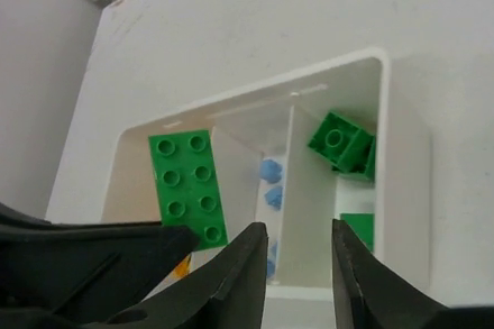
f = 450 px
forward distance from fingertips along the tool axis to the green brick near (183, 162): 7 cm.
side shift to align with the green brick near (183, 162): Left by 6 cm.
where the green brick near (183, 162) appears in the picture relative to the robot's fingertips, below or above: Above.
